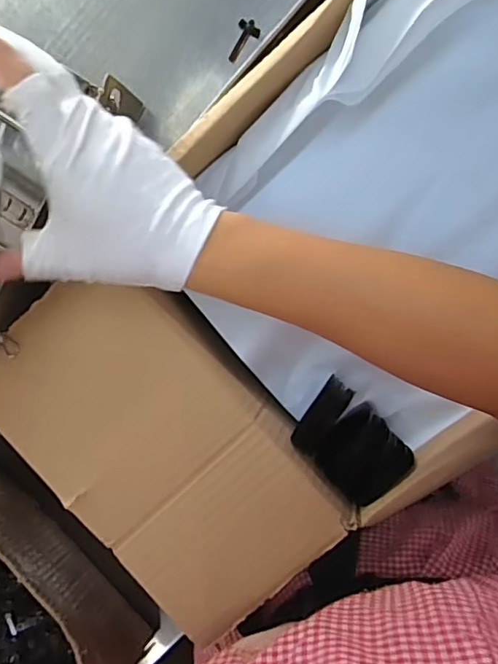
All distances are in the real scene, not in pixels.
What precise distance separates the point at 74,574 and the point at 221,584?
212 mm

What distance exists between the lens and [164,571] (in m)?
0.383

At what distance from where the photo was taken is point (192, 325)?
39.0 centimetres

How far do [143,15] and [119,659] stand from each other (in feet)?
1.780

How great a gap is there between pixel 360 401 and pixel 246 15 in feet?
0.965

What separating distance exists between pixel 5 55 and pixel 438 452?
1.124 feet

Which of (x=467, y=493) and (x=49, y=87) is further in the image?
(x=467, y=493)

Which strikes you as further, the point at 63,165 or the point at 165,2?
the point at 165,2

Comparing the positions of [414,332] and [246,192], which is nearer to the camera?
[414,332]

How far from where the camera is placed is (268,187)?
40.2cm

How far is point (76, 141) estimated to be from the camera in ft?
0.865

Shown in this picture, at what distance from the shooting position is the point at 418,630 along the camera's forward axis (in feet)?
0.768

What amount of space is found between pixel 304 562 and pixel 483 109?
342 millimetres

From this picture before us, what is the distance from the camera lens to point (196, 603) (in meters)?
0.380

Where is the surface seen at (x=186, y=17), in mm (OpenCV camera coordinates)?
(-45, -227, 379)

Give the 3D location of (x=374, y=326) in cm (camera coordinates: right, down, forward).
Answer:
(6.9, -0.3, 28.8)

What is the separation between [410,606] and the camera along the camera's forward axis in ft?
0.827

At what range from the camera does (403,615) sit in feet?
0.809

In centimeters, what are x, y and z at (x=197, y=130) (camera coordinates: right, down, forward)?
(-3.4, -13.6, 35.3)

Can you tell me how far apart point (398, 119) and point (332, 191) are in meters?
0.069

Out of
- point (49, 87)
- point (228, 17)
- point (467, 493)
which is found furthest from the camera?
point (467, 493)

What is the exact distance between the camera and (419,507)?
0.443 m

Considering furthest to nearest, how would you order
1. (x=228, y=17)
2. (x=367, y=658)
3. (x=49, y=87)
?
(x=228, y=17)
(x=49, y=87)
(x=367, y=658)
